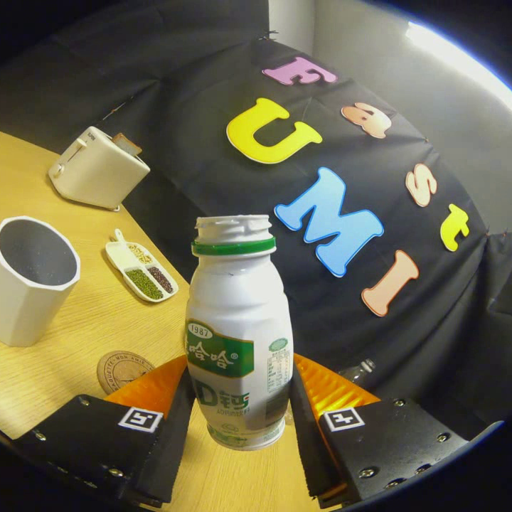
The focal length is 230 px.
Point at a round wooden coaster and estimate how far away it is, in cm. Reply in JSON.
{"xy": [124, 365], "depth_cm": 19.5}
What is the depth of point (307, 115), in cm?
54.6
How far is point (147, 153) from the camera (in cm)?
59.3
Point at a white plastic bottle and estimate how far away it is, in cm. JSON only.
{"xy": [237, 315], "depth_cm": 8.8}
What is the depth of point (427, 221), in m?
0.522
